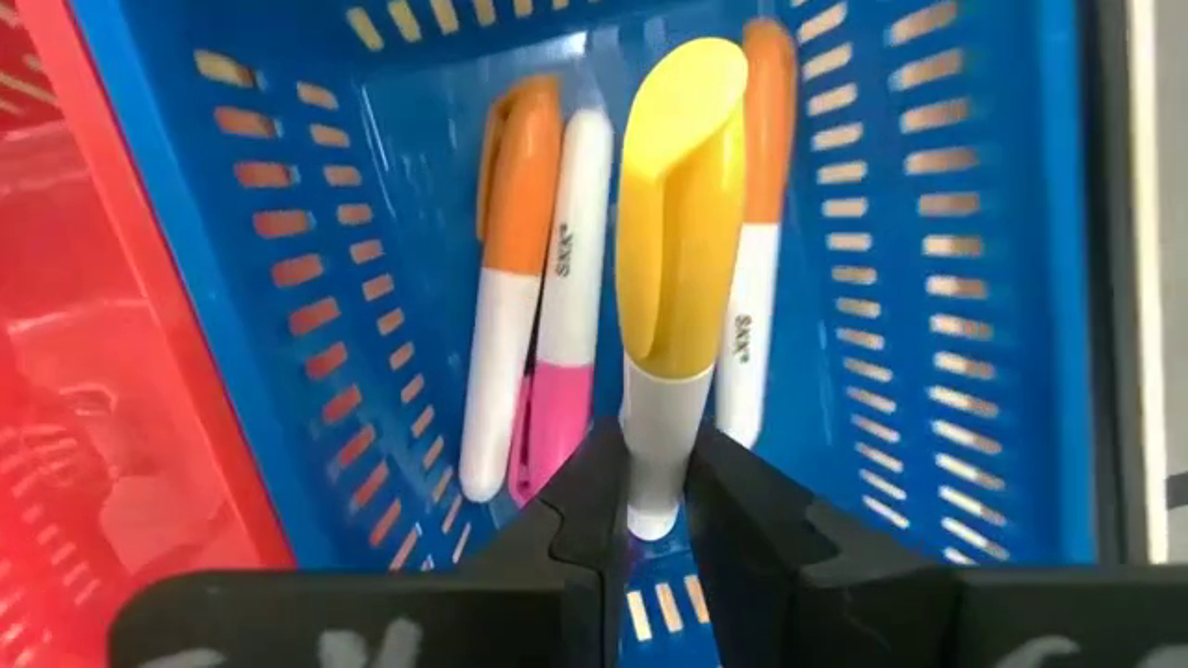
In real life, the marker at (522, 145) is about 9 centimeters long.
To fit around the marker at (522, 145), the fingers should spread 1 centimeter.
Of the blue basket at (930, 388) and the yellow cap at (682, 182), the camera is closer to the yellow cap.
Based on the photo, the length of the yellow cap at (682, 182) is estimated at 4 centimeters.
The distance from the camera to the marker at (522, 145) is 12 centimeters.
